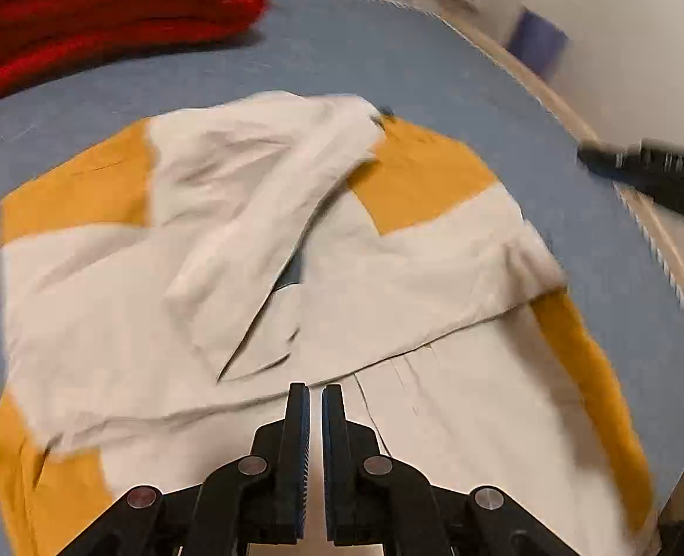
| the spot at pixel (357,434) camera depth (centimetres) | 9.3 |
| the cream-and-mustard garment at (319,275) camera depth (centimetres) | 31.0 |
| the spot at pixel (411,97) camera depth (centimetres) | 60.5 |
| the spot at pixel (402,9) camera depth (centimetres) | 102.3 |
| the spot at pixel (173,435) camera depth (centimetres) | 20.9 |
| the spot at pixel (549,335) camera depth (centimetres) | 37.4 |
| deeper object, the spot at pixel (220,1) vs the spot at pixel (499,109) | spot at pixel (499,109) |
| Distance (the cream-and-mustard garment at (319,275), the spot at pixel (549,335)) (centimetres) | 28.2 |
